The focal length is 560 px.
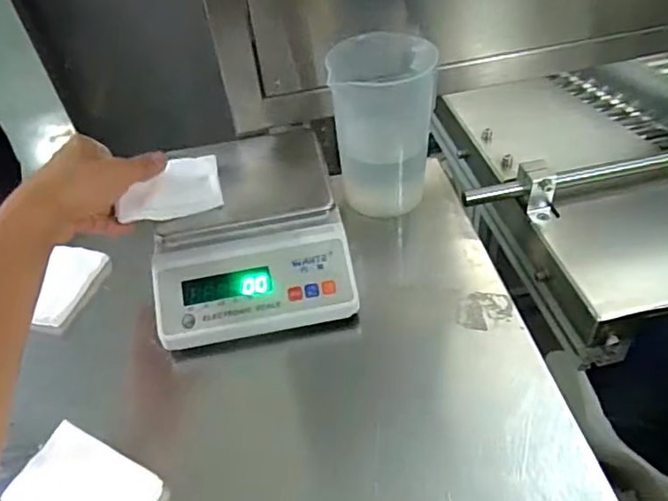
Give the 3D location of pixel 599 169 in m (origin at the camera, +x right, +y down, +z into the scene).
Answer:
(0.351, -0.107, 0.739)

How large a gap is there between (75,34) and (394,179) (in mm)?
1391

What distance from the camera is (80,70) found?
5.587 ft

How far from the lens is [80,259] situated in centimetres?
62.2

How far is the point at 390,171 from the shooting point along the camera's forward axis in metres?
0.626

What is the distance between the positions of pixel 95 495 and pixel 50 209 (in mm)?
220

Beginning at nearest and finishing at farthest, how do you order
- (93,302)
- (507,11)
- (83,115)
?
1. (93,302)
2. (507,11)
3. (83,115)

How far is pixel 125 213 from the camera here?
54.0 cm

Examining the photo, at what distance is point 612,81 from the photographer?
84.0cm

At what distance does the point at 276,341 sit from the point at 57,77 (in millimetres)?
1525

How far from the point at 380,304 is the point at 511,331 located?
208 millimetres

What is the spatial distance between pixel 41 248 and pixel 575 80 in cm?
78.5

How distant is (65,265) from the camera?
612mm

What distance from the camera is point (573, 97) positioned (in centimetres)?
83.4

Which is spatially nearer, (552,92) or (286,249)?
(286,249)

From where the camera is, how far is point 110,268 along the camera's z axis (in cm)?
64.0

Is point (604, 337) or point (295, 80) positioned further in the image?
point (295, 80)

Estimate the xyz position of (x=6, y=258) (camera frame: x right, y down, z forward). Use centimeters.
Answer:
(-21.8, 0.5, 37.8)

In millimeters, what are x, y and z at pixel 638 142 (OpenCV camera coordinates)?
(411, -146, 752)

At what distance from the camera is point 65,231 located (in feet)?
1.474

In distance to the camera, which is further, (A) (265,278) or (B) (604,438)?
(B) (604,438)

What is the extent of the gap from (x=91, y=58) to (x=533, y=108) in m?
1.356

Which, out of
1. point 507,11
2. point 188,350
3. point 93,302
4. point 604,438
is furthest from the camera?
point 507,11
